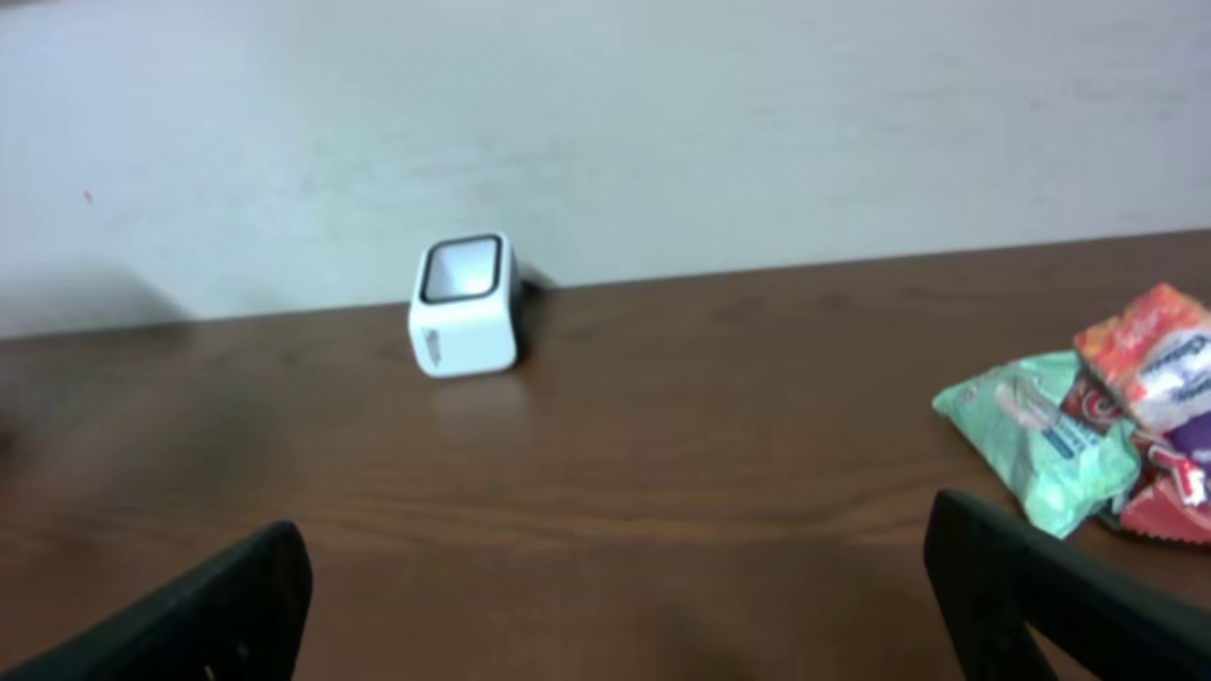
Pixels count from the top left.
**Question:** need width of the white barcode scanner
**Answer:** 9.1 cm.

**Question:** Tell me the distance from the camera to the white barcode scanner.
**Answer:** 54.3 cm.

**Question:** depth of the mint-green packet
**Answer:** 30.0 cm.

